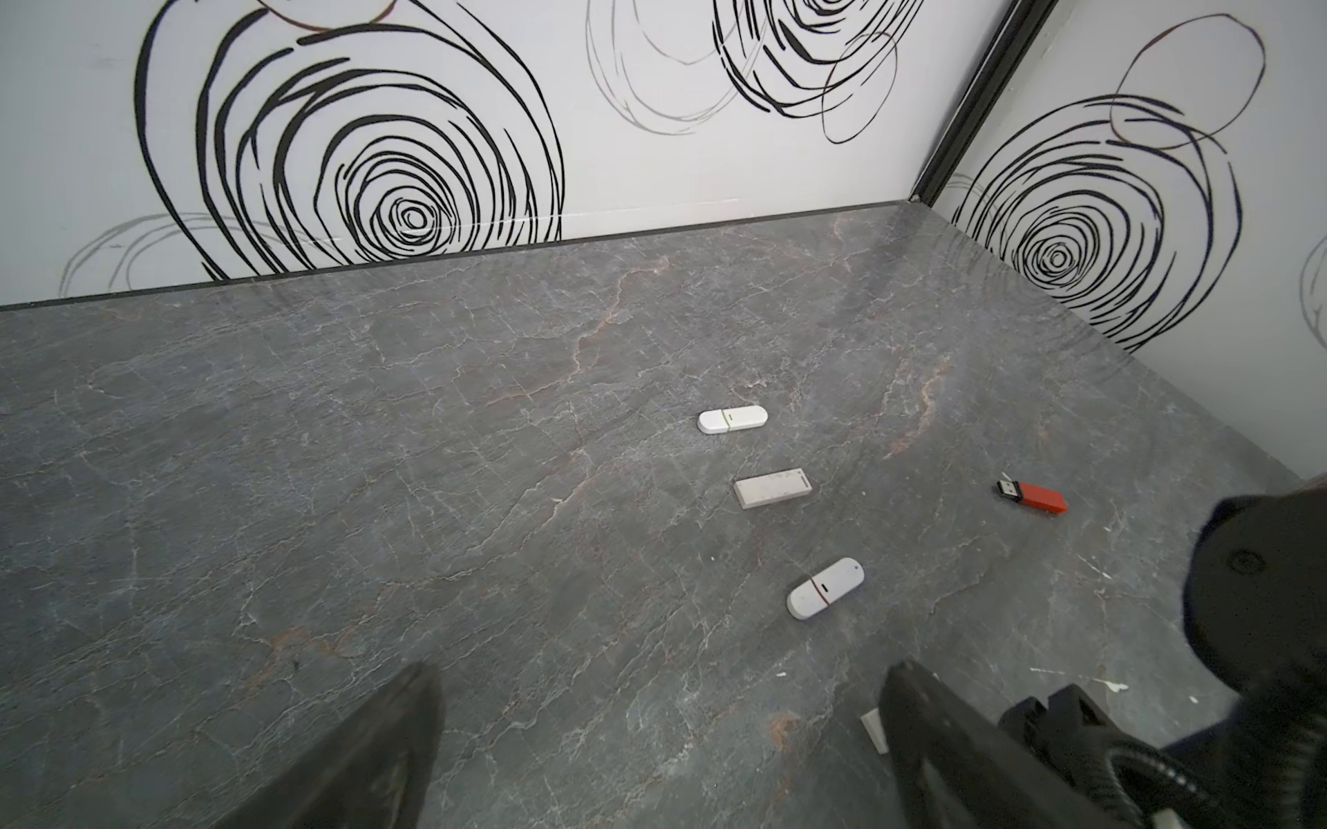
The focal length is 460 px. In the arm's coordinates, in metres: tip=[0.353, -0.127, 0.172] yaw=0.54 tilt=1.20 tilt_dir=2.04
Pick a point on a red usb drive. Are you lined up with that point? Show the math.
Red usb drive: pixel (1030, 494)
Going straight down, the gripper lands at: (594, 781)
Error right in the image ≈ 0.334 m
Error up in the image ≈ 0.178 m
Image right, in the arm's axes = (cos(yaw), sin(yaw)) = (cos(0.54), sin(0.54)) = (0.858, 0.514)
Image up, in the arm's axes = (-sin(yaw), cos(yaw)) = (-0.514, 0.858)
Move = error right × image right + error up × image up = 0.334 × (0.858, 0.514) + 0.178 × (-0.514, 0.858) = (0.195, 0.324) m
New position = tip + move = (0.353, -0.127) + (0.195, 0.324) = (0.548, 0.197) m
Distance to move = √(0.195² + 0.324²) = 0.378 m
Lined up (within 0.02 m)? 0.378 ≥ 0.02, so no
